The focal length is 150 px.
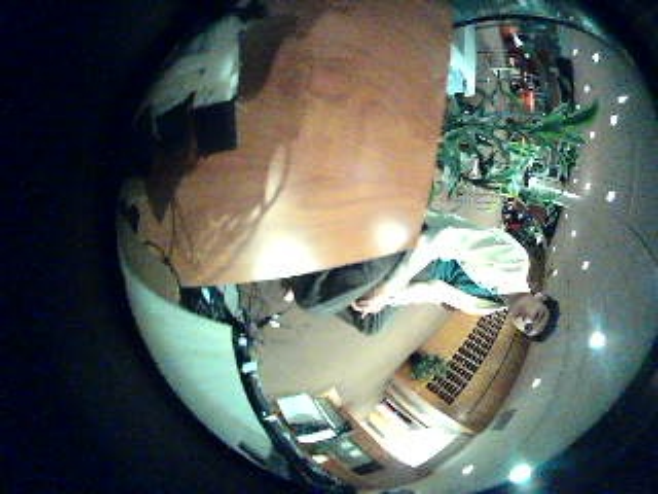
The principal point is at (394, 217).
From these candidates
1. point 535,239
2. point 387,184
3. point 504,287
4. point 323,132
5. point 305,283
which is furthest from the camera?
point 535,239

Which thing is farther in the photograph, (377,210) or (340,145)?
(377,210)

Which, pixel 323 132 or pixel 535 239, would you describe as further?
pixel 535 239

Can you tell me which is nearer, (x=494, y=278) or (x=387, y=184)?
(x=387, y=184)

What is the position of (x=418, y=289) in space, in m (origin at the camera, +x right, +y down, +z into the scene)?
(0.111, 0.337, 0.684)

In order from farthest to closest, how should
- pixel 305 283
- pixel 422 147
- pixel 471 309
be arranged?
pixel 471 309 > pixel 305 283 > pixel 422 147

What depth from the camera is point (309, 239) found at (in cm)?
15.9

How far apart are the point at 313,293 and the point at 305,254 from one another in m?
0.286

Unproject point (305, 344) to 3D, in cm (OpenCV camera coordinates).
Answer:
(-84.8, 120.5, 105.5)

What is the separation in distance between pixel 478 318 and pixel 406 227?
222.74 inches

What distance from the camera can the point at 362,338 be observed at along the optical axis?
5.367ft

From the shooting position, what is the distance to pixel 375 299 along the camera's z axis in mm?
529

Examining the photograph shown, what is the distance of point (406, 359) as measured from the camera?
315.8cm

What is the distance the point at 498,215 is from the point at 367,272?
5.192 metres

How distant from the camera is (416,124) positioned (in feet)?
0.700

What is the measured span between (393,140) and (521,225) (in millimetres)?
6207

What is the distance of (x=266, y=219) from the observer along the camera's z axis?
122 mm

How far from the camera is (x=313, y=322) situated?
107.5 cm

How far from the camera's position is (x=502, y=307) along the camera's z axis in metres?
0.574

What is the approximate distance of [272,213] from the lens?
0.410 feet

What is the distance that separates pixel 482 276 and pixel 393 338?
8.376 ft

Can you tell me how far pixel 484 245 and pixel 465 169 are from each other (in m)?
0.593

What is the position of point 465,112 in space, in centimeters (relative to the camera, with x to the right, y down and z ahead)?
(27.6, -41.0, 49.4)
